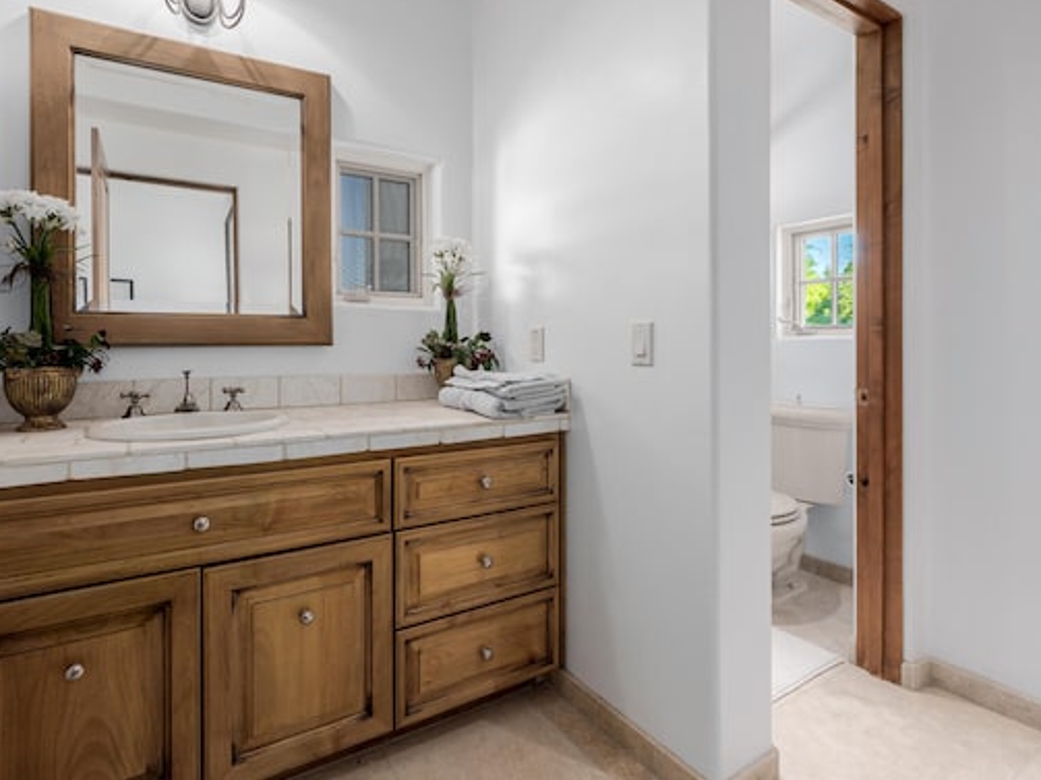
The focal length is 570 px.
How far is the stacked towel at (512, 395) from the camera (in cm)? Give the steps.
Endpoints: (438, 390), (569, 400)
Real size: about 39.9 cm
Apparent size = sqrt((569 - 438)^2 + (400 - 390)^2) = 131 px
Distance from the camera = focal length * real size / apparent size = 570 * 39.9 / 131 = 173.6 cm
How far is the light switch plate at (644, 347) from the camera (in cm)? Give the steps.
Endpoints: (643, 322), (643, 367)
Real size: about 11.9 cm
Apparent size = 367 - 322 = 45 px
Distance from the camera = focal length * real size / apparent size = 570 * 11.9 / 45 = 150.7 cm
